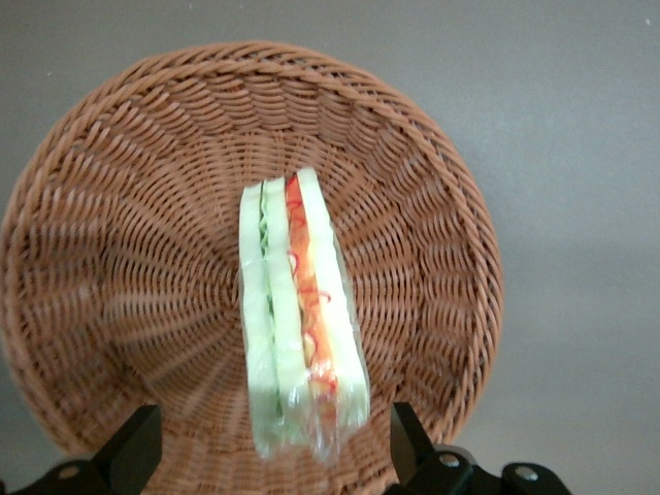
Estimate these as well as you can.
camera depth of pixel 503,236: 28.4 cm
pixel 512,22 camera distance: 26.6 cm
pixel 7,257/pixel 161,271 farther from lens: pixel 161,271
